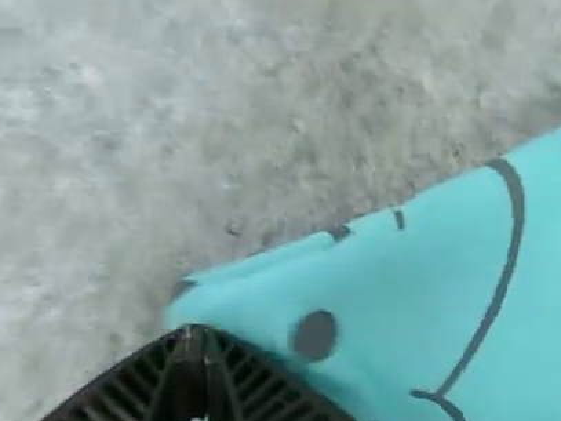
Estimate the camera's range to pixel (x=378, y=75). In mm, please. About 160 mm from the camera.
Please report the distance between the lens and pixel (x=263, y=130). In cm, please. It's about 15.3 cm away.
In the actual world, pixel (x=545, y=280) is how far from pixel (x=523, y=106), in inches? roughly 1.9 in
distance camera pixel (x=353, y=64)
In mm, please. Approximately 160 mm.
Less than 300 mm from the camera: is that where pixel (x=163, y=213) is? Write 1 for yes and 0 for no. 1
